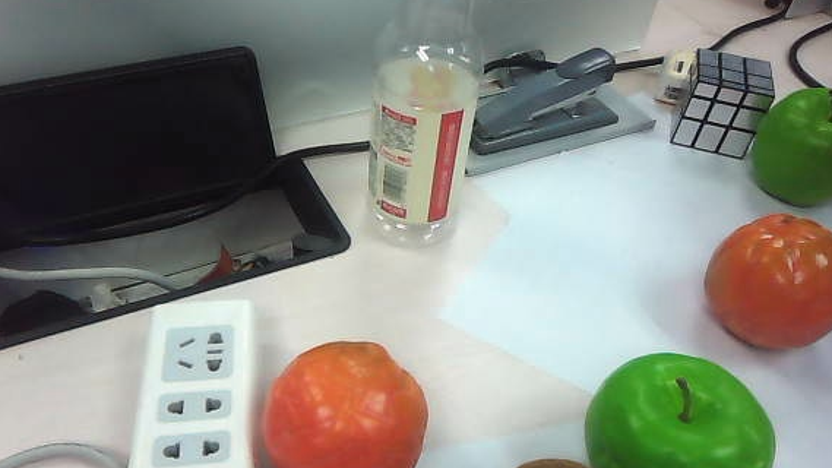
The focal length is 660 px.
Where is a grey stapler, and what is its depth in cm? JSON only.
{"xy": [551, 104], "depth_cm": 52.1}
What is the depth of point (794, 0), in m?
0.714
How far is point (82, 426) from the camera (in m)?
0.347
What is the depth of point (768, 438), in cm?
29.1
